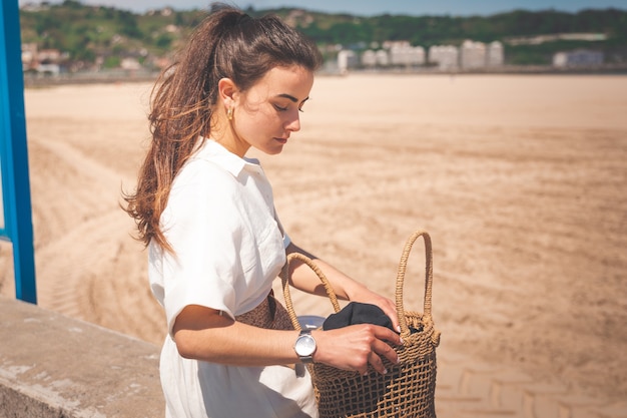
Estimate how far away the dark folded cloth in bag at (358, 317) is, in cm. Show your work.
Opposite edges: (322, 324), (392, 324)
Physical size ≈ 16.5 cm
Size in the image = 392 − 322 = 70 px
Focal length ≈ 640 px
Distance from the camera = focal length × physical size / size in the image = 640 × 16.5 / 70 = 150.9 cm
